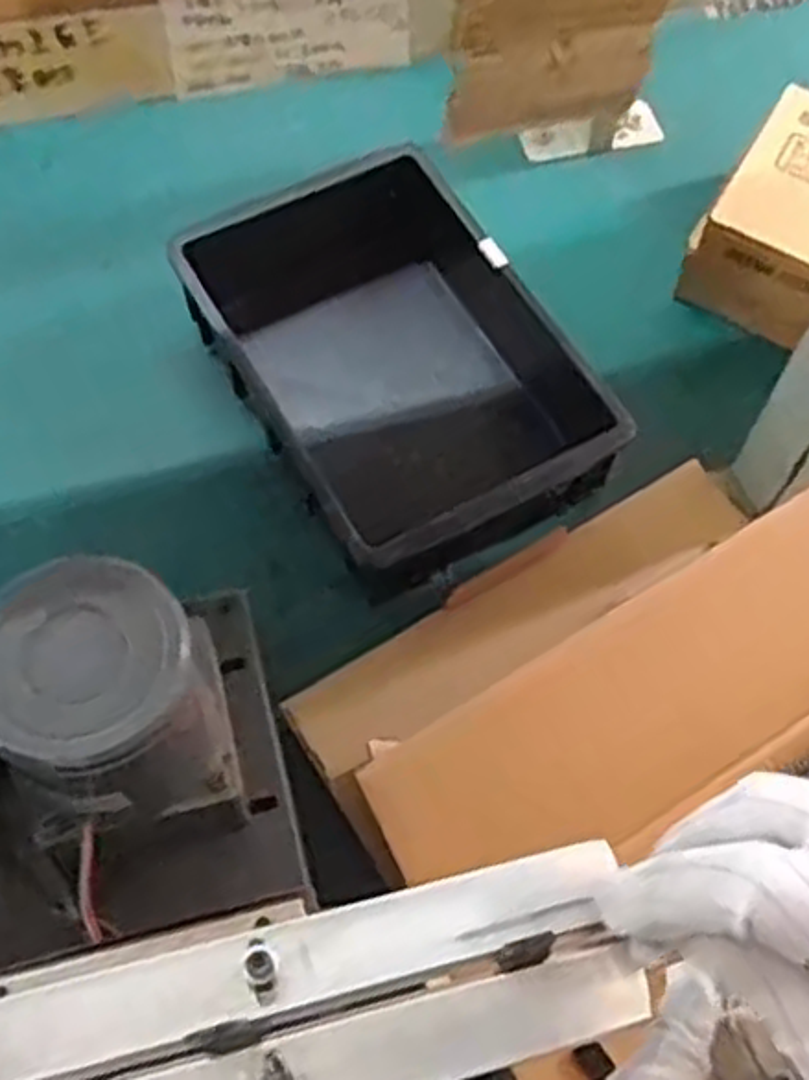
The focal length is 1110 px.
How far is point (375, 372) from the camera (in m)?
0.73
